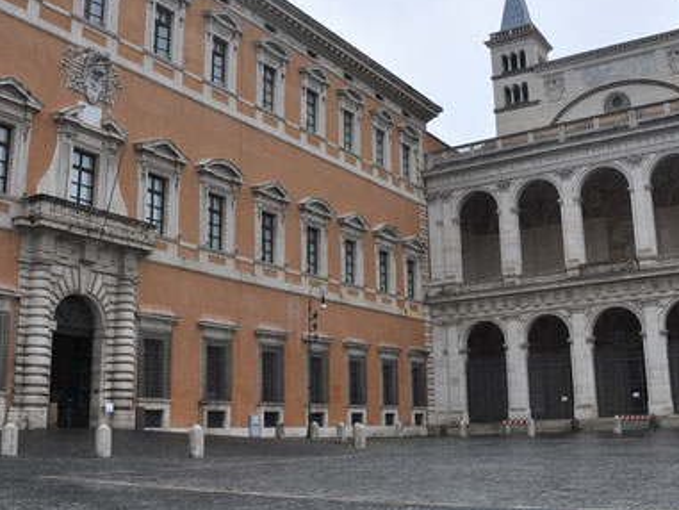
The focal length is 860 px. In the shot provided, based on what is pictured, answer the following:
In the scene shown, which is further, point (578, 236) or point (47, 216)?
point (578, 236)

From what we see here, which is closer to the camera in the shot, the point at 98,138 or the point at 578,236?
the point at 98,138

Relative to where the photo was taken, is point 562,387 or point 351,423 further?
point 562,387

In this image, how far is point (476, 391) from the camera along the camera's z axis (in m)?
40.1

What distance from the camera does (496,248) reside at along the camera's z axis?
44.0 meters

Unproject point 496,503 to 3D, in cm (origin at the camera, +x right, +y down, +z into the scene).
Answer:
(159, 251, 868)

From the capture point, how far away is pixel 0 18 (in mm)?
22011

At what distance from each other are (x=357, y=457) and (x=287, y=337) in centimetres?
1164

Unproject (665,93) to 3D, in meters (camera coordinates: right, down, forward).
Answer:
(17.90, -8.85, 46.16)

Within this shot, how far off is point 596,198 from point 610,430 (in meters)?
12.7

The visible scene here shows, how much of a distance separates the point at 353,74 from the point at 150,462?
915 inches

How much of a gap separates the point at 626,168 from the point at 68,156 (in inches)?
931

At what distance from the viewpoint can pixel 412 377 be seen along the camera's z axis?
1473 inches

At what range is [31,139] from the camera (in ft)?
72.7

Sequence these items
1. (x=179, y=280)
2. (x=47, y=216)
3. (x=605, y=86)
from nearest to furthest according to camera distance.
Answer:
(x=47, y=216) → (x=179, y=280) → (x=605, y=86)

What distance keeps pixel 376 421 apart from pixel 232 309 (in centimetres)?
926

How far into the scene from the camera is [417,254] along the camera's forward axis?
3892 centimetres

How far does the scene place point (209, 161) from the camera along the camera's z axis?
89.3 feet

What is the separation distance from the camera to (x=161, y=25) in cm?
2706

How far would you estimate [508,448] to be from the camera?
70.2 ft

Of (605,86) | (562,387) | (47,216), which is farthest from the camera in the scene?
(605,86)

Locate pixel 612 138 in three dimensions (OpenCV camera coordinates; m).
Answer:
(11.76, -5.03, 36.42)

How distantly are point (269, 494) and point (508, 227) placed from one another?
30.5 m
